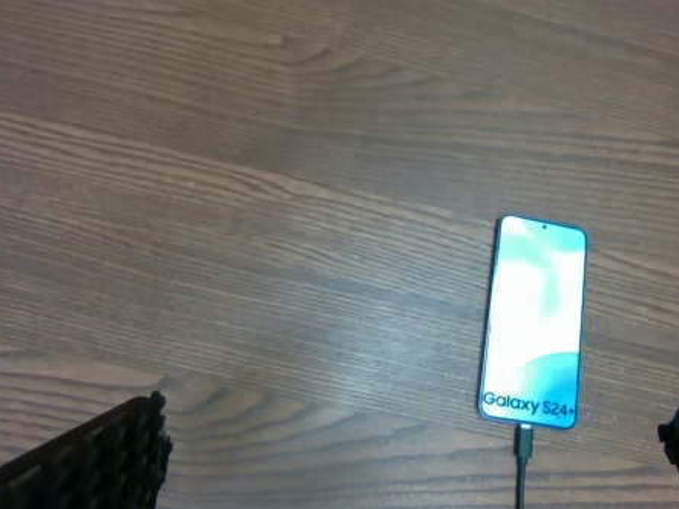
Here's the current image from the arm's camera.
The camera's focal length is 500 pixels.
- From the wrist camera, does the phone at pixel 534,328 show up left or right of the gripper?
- Right.
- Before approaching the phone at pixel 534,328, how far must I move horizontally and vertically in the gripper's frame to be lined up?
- 99 mm right, then 149 mm down.
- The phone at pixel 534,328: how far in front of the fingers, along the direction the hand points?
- 246 mm.
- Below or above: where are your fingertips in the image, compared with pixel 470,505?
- Above.
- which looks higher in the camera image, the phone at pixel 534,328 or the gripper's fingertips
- The phone at pixel 534,328.
